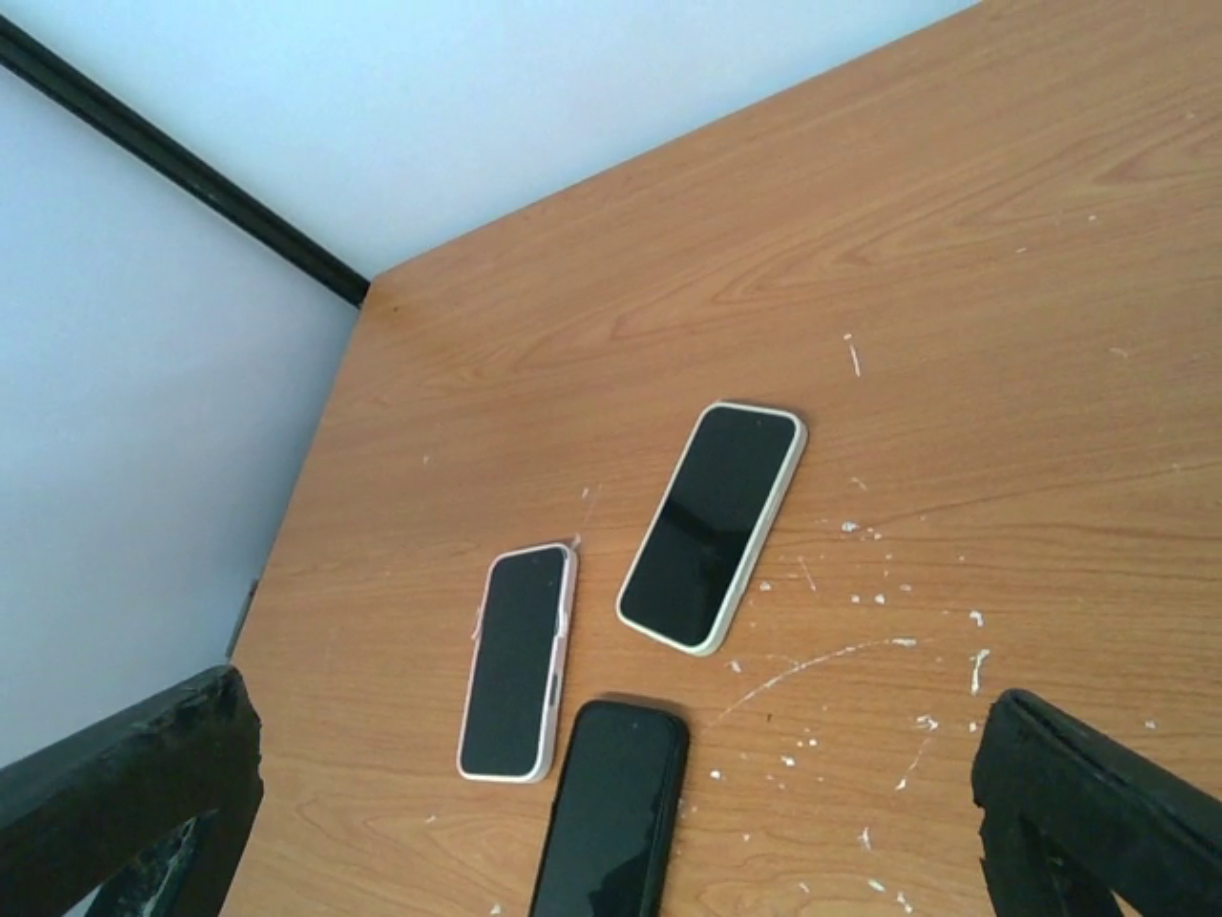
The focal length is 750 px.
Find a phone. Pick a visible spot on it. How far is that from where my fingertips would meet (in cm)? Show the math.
Where the fingertips would meet: pixel (621, 709), depth ≈ 9.6 cm
Phone: pixel (694, 564), depth ≈ 43.4 cm
Forward = object depth − fingertip depth = 43.4 − 9.6 = 33.8 cm
Right of the fingertips ≈ 4.7 cm
Down from the fingertips ≈ 3.1 cm
Straight-line distance = √(forward² + right² + down²) = √(33.8² + 4.7² + 3.1²) = 34.3 cm
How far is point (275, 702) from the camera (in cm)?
65.0
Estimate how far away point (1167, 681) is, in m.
0.29
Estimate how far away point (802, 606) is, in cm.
39.5
